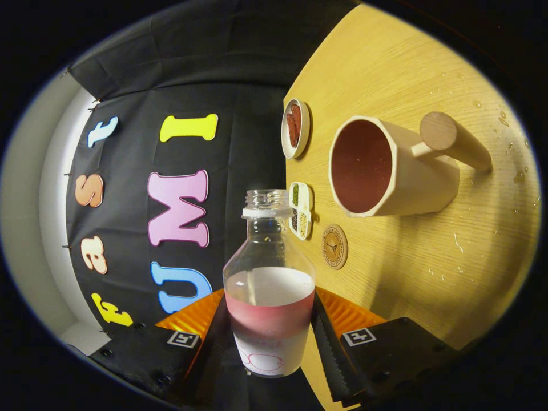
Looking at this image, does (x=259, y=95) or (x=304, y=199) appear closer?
(x=304, y=199)

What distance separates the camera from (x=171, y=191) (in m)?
0.681

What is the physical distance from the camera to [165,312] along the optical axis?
2.088 ft

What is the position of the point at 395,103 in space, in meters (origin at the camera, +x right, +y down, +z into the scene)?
(0.171, -0.169, 0.185)

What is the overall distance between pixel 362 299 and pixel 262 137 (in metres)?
0.753

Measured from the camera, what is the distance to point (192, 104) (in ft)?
2.357

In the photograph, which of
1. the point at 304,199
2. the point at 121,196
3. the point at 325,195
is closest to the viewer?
the point at 325,195

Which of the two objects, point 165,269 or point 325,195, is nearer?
point 325,195

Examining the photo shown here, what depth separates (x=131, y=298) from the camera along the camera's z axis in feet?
1.997

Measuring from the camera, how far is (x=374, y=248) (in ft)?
0.807

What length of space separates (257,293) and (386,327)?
77 millimetres

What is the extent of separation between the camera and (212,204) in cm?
70.8

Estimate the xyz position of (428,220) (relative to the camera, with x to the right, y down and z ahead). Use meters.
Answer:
(0.176, 0.017, 0.159)

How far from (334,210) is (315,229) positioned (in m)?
0.091

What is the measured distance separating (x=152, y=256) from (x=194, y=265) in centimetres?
20.2

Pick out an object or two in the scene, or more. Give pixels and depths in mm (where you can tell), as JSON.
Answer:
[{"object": "wooden table", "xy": [416, 274], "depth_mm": 162}, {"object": "cream cup", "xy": [398, 169]}, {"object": "small round coaster", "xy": [335, 245], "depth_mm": 334}, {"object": "wooden peg handle", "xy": [453, 140]}]

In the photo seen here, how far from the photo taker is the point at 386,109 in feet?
0.679

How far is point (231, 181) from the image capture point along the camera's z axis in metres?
0.726
